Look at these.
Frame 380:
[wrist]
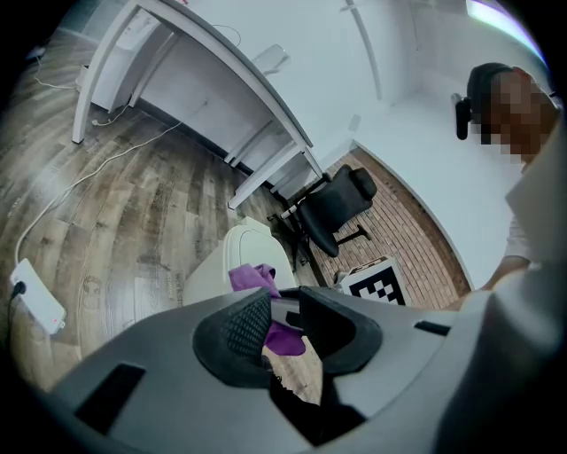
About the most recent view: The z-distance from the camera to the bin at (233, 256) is 0.27 m.
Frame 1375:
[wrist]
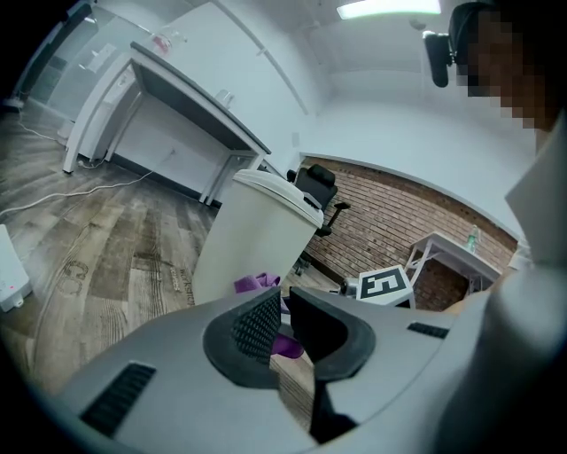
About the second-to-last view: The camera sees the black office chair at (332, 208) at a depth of 1.29 m.
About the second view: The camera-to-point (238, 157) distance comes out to 1.49 m.
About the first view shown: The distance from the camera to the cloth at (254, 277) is 0.20 m.
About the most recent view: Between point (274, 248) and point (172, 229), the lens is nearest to point (274, 248).
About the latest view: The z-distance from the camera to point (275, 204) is 0.24 m.
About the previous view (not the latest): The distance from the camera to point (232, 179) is 1.28 m.
